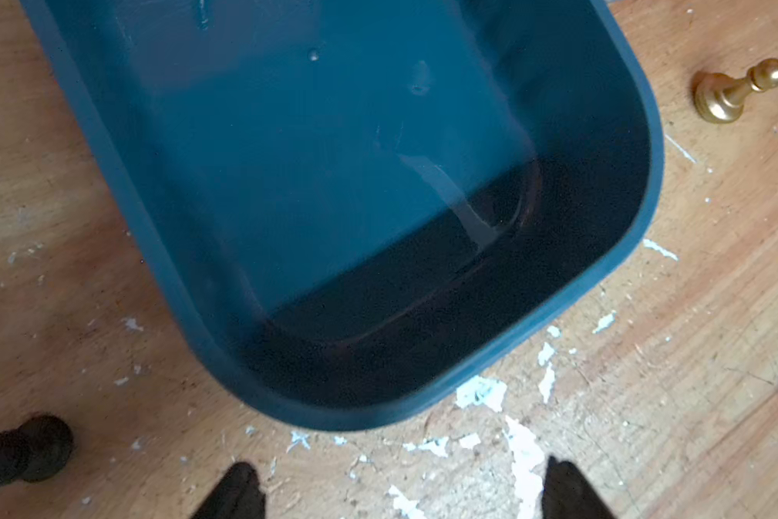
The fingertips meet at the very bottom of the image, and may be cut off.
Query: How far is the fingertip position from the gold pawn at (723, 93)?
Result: 0.245 m from the fingertips.
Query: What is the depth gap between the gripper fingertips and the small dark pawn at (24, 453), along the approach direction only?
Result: 0.034 m forward.
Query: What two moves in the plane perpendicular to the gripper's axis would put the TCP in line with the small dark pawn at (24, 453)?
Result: Shift 0.101 m to the left and 0.035 m down.
